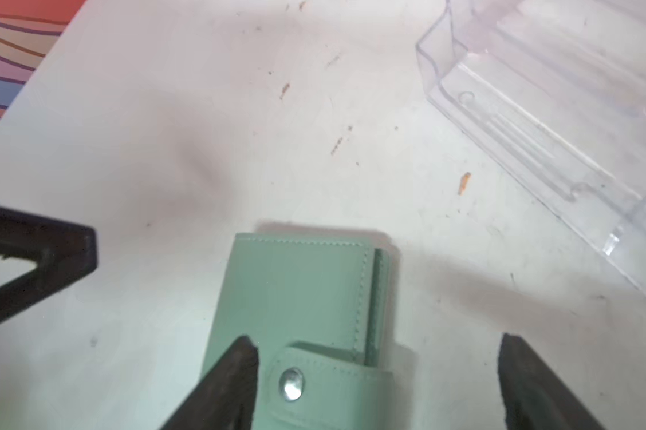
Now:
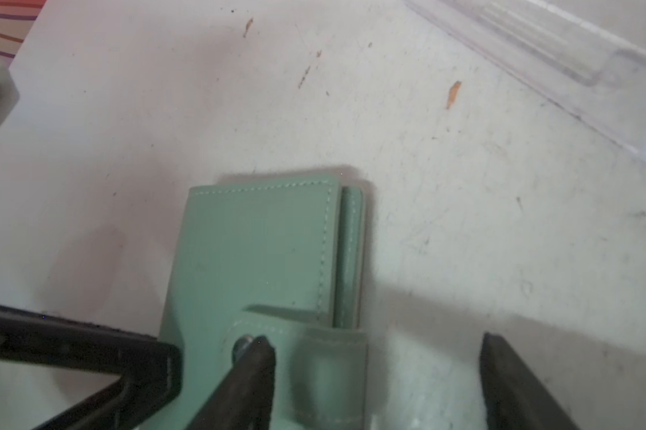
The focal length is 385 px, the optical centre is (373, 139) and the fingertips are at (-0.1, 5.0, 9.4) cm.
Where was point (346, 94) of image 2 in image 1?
[374, 167]
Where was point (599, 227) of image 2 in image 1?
[570, 303]
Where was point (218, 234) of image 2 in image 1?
[264, 278]
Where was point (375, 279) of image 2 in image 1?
[396, 326]
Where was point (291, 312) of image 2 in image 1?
[331, 350]
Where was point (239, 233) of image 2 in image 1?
[283, 279]
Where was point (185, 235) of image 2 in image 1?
[231, 275]
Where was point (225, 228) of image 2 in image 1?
[271, 273]
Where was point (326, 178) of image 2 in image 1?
[363, 242]
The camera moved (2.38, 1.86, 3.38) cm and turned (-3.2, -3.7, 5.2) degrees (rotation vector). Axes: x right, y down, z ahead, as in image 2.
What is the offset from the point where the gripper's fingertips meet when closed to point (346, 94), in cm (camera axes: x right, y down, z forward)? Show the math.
Match in image 1: (374, 167)
Lens distortion: small
Corrected for the turn = (374, 167) rotated by (3.2, 3.7, -5.2) degrees = (400, 144)
Shift in x = 400 - 346 = 54 px
Pixels from centre = 400 - 373 = 27 px
Depth = (focal length * move right - pixels from centre * move ahead) / shift = (385 * 2.38 - 27 * 3.38) / 54 = (916.3 - 91.26) / 54 = 825.04 / 54 = 15.3 cm
Right of the camera = (x - centre x) * depth / focal length = (346 - 373) * 15.3 / 385 = -1.1 cm
Down from the camera = (y - centre y) * depth / focal length = (94 - 139) * 15.3 / 385 = -1.8 cm
Offset = (right, down, depth) - fingertips = (-1.1, -1.8, 15.3) - (-0.1, 5.0, 9.4) = (-1.0, -6.8, 5.9) cm
Would the fingertips close on that exact spot? no
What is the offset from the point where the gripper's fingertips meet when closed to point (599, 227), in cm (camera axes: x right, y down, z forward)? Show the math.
Match in image 1: (570, 303)
Lens distortion: small, but non-square pixels can throw off triangulation
Depth: about 9.7 cm
Right of the camera = (x - centre x) * depth / focal length = (599 - 373) * 9.7 / 385 = 5.7 cm
Down from the camera = (y - centre y) * depth / focal length = (227 - 139) * 9.7 / 385 = 2.2 cm
Offset = (right, down, depth) - fingertips = (5.7, 2.2, 9.7) - (-0.1, 5.0, 9.4) = (5.8, -2.8, 0.3) cm
Would the fingertips close on that exact spot? no
